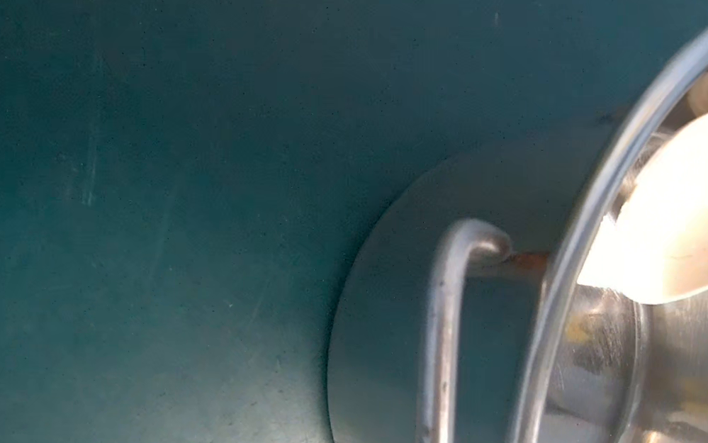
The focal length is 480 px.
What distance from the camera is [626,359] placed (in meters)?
0.30

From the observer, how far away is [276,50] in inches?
9.59

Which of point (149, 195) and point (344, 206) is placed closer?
point (149, 195)

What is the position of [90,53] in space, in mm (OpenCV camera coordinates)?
(-103, -61, 221)

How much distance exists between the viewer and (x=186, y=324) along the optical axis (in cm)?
23.0

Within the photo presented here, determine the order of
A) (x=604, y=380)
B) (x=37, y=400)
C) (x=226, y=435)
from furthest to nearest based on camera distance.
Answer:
(x=604, y=380)
(x=226, y=435)
(x=37, y=400)

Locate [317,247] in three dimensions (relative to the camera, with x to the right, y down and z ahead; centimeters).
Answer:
(-1.7, 1.4, 24.9)

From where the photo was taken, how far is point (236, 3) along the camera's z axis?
0.784 feet

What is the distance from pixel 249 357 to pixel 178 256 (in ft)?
0.18

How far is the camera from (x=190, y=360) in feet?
0.76

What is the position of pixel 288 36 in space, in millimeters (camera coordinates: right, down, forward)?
(-28, -80, 246)

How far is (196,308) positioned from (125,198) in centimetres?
5.3

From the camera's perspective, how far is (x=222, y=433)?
23.4 cm

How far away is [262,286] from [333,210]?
5.0cm

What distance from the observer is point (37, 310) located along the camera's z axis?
21.4 centimetres

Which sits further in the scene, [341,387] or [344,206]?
[344,206]

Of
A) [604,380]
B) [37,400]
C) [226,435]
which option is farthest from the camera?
[604,380]

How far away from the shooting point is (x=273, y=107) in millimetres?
243

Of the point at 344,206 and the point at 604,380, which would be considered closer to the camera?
the point at 344,206

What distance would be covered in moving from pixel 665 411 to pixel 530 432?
0.893 feet

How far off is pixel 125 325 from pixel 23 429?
0.174 feet

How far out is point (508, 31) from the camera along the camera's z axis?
28.6 centimetres

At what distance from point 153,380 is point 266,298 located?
2.33 inches
